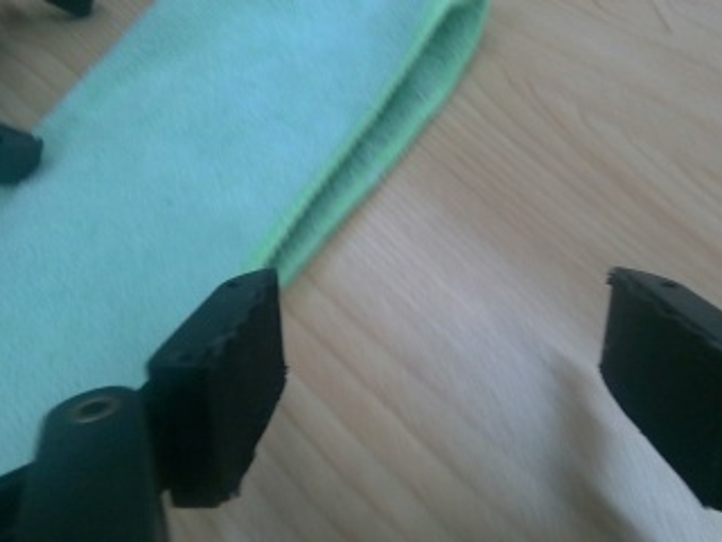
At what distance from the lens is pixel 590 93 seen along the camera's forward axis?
160mm

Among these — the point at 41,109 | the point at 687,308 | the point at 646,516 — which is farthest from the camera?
the point at 41,109

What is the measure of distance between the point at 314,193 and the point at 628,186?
3.75 inches

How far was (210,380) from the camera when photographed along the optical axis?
0.225ft

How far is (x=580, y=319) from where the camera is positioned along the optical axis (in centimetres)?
12.7

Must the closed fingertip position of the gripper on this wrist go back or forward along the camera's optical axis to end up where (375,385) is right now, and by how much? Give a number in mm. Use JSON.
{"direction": "forward", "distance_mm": 18}

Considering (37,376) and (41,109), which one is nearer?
(37,376)

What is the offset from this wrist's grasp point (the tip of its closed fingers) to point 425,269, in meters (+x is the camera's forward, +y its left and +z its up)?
(0.031, -0.001, 0.009)

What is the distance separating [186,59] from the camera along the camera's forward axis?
0.190m

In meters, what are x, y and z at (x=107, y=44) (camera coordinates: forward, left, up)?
(0.221, 0.110, 0.099)

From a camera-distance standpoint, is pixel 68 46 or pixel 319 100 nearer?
pixel 319 100

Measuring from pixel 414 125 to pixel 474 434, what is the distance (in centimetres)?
10.1

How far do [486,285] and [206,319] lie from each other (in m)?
0.082

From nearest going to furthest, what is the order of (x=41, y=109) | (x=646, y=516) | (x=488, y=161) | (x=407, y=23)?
(x=646, y=516) → (x=488, y=161) → (x=407, y=23) → (x=41, y=109)

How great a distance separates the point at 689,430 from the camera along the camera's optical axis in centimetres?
7.1

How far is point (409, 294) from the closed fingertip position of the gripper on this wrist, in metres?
0.029

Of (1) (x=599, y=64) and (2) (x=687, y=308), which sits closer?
(2) (x=687, y=308)

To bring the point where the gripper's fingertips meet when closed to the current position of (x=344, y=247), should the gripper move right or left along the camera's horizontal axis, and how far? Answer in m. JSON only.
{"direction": "left", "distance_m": 0.023}

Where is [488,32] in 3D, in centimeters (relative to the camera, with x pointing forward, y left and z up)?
(18.1, -4.8, 9.0)

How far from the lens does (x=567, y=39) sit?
17.2cm

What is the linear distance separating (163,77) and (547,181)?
14.4 centimetres

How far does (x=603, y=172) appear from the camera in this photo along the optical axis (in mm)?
145

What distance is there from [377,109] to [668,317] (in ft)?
0.377

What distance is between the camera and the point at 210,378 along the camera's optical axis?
0.069 m

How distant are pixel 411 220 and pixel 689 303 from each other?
86 millimetres

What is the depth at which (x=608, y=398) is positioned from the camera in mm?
117

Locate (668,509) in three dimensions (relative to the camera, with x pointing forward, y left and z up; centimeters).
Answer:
(10.4, -6.9, -5.4)
